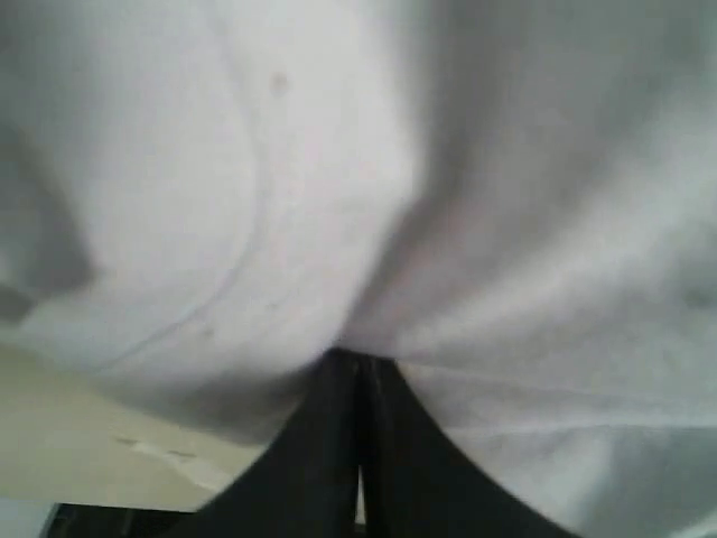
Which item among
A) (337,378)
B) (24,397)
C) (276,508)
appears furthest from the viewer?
(24,397)

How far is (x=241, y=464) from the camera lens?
0.198m

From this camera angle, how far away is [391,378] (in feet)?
0.330

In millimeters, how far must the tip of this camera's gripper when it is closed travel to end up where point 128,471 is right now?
152

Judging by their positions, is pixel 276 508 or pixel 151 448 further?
pixel 151 448

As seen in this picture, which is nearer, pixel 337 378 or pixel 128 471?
pixel 337 378

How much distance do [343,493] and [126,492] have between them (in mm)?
220

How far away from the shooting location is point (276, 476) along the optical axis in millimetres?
71

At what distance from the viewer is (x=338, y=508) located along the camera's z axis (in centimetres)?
6.5

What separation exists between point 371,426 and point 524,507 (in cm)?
3.2

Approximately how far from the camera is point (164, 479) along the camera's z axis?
0.225 metres

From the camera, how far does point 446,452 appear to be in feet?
0.256

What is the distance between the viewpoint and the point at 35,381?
0.170 meters

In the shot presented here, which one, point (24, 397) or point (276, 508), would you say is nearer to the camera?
point (276, 508)

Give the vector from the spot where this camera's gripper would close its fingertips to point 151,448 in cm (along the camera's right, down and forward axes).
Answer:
(-7.5, 4.2, 8.0)

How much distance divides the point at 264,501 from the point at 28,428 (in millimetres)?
179

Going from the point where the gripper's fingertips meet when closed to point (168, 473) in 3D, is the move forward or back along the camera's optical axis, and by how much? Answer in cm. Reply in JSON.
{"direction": "forward", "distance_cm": 9.8}

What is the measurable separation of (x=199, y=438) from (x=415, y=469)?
13.2cm

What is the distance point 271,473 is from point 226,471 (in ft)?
0.487

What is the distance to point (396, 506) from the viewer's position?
0.064m

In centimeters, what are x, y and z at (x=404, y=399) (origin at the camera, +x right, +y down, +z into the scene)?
(0.8, 2.6, 9.3)

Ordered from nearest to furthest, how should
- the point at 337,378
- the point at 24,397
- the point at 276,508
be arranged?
the point at 276,508, the point at 337,378, the point at 24,397

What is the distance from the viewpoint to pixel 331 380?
9.9 cm

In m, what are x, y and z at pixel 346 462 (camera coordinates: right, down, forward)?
(-0.001, 0.031, 0.078)

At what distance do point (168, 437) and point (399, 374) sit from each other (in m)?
0.120

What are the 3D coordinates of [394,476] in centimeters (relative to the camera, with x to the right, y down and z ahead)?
(0.5, 3.0, 7.1)
